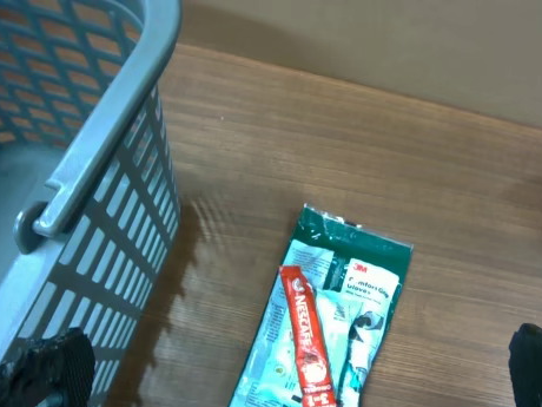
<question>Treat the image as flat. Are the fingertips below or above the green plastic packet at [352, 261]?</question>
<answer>The fingertips appear below the green plastic packet at [352, 261] in the image.</answer>
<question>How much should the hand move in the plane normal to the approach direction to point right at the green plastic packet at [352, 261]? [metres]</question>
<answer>Move the gripper 0.046 metres to the right and 0.167 metres down.</answer>
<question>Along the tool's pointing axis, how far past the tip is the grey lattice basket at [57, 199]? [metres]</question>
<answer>0.066 metres more.</answer>
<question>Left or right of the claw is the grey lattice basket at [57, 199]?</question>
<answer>Left, no doubt.</answer>
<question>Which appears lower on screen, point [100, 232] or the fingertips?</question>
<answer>In the shot, the fingertips appear lower than point [100, 232].</answer>
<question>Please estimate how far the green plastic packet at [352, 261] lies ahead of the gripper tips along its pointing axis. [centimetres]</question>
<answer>Approximately 29.5 centimetres.</answer>
